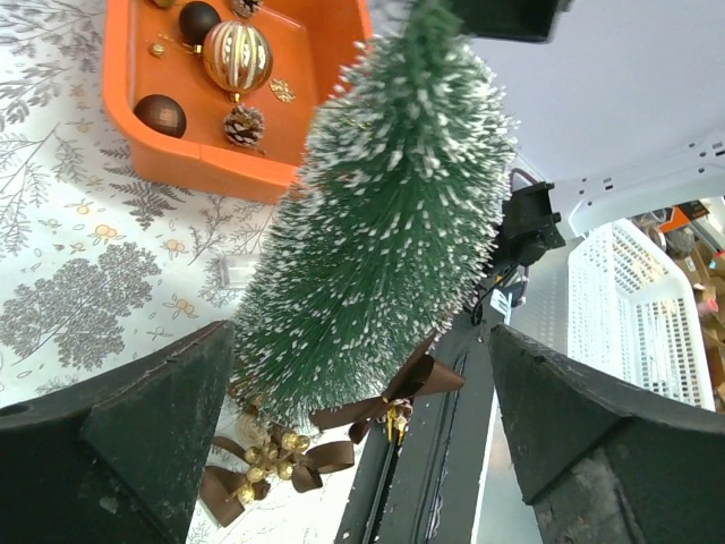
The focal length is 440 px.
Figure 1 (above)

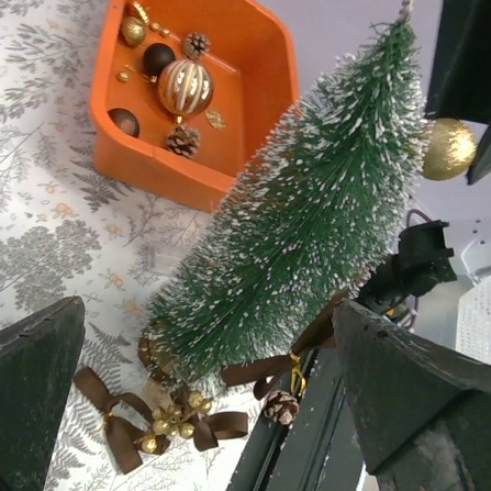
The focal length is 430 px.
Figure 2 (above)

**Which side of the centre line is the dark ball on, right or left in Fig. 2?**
Left.

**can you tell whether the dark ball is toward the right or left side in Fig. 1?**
Left.

